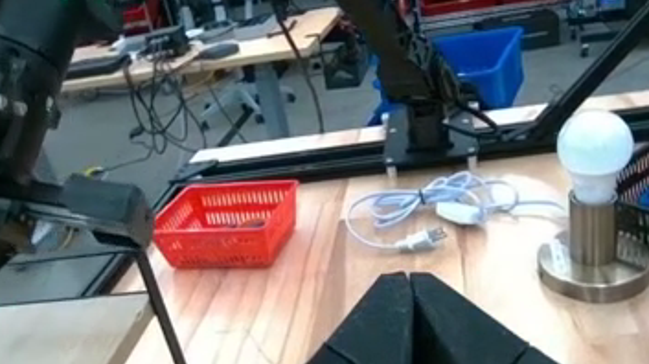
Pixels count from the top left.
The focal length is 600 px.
[request] Does the white bulb at (594, 146) need moving right or left to be centred horizontally in the frame?
[A] left
[B] right
[reply] [A]
[request] Is the white bulb at (594, 146) too wide for gripper fingers that max out at 2.7 centimetres?
[A] No
[B] Yes
[reply] [B]
